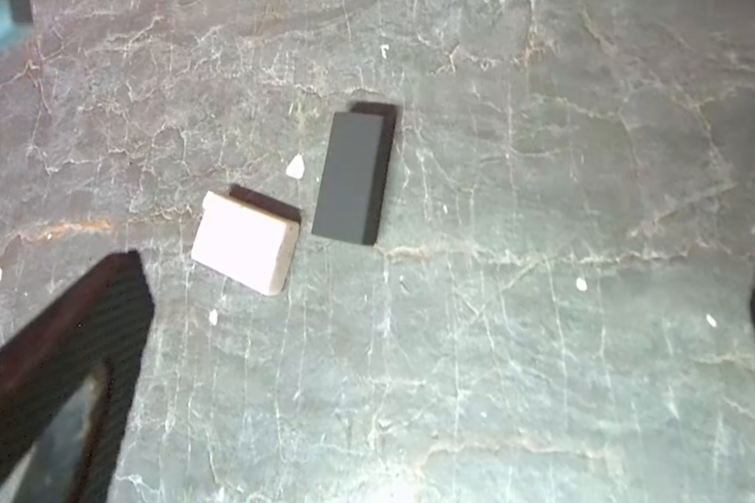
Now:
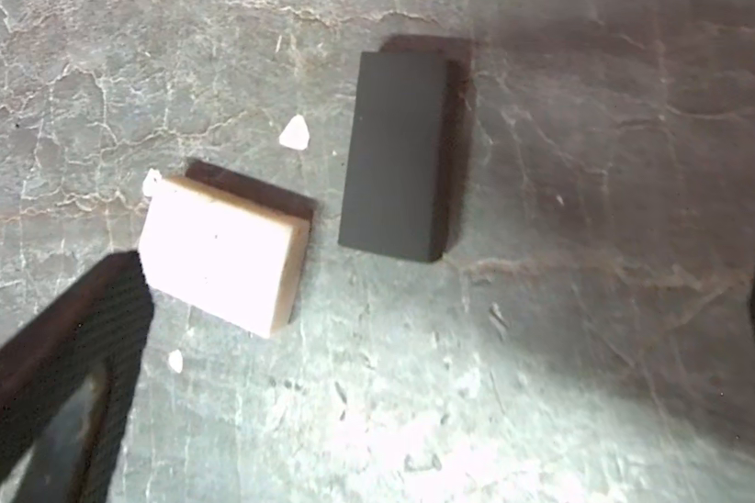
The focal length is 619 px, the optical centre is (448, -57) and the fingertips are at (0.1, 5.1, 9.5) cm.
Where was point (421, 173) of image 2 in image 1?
[362, 190]
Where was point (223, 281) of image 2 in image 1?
[245, 261]
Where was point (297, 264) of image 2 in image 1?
[289, 252]
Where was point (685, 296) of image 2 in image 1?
[511, 269]
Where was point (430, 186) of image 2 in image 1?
[366, 199]
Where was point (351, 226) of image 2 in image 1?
[319, 225]
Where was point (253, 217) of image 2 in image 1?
[265, 219]
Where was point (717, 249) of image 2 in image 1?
[531, 239]
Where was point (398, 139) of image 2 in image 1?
[351, 168]
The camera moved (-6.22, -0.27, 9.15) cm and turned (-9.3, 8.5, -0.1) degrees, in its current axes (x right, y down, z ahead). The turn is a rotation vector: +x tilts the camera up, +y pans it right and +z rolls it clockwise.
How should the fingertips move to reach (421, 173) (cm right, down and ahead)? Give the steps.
In image 1: (362, 190)
Lens distortion: small
Corrected for the turn = (362, 190) rotated by (9.3, -8.5, 0.1) degrees = (272, 85)
Shift in x = 272 − 421 = -149 px
Pixels from centre = 272 − 448 = -176 px
Depth = (focal length × move right − pixels from centre × move ahead) / shift = (619 × (-6.22) − (-176) × 9.15) / (-149) = (-3850.18 − (-1610.4)) / (-149) = -2239.78 / (-149) = 15.0 cm
Right of the camera ≈ -0.7 cm
Down from the camera ≈ 5.2 cm
From the fingertips = (right, down, depth) − fingertips = (-0.7, 5.2, 15.0) − (0.1, 5.1, 9.5) = (-0.8, 0.1, 5.5) cm
Would closing now pinch that exact spot? no
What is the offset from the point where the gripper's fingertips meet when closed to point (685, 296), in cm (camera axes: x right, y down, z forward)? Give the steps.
In image 1: (511, 269)
Lens distortion: small
Corrected for the turn = (511, 269) rotated by (9.3, -8.5, 0.1) degrees = (417, 149)
Shift in x = 417 − 685 = -268 px
Pixels from centre = 417 − 448 = -31 px
Depth = (focal length × move right − pixels from centre × move ahead) / shift = (619 × (-6.22) − (-31) × 9.15) / (-268) = (-3850.18 − (-283.65)) / (-268) = -3566.53 / (-268) = 13.3 cm
Right of the camera ≈ 5.1 cm
Down from the camera ≈ 7.1 cm
From the fingertips = (right, down, depth) − fingertips = (5.1, 7.1, 13.3) − (0.1, 5.1, 9.5) = (5.0, 2.0, 3.8) cm
Would closing now pinch that exact spot? no
